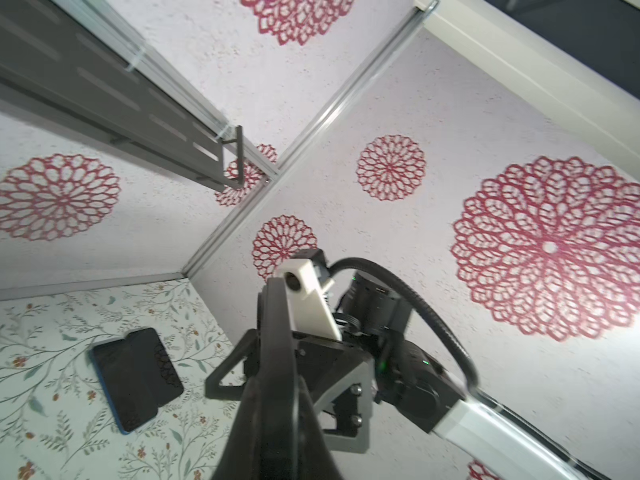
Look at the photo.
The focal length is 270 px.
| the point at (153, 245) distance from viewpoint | 60.2cm |
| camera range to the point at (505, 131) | 67.7cm |
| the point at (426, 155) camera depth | 71.1cm |
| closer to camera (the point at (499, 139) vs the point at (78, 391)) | the point at (78, 391) |
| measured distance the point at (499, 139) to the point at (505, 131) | 2.1cm |
